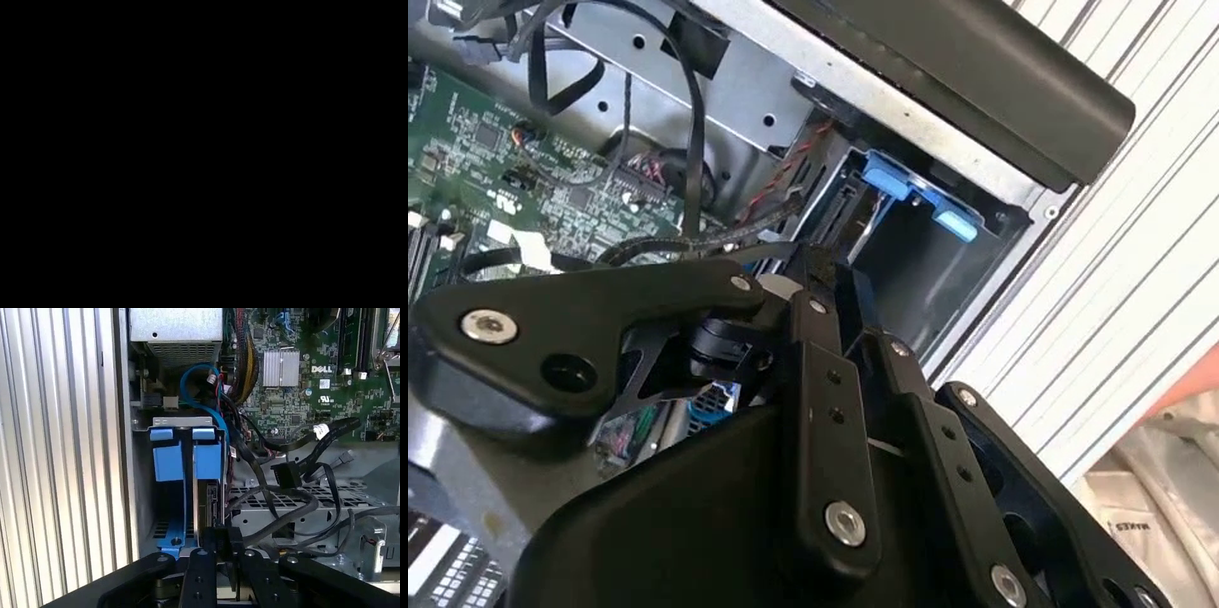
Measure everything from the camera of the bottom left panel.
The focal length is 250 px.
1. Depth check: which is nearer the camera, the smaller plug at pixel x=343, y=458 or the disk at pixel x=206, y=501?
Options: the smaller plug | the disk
the disk
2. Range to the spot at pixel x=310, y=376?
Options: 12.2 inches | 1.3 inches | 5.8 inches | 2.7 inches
12.2 inches
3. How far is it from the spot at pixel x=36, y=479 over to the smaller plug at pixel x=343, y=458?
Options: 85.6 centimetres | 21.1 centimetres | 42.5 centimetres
42.5 centimetres
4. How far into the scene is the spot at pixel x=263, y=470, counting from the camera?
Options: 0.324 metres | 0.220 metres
0.324 metres
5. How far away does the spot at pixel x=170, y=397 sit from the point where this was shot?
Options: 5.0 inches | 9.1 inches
9.1 inches
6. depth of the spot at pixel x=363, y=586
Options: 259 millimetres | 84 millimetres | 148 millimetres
84 millimetres
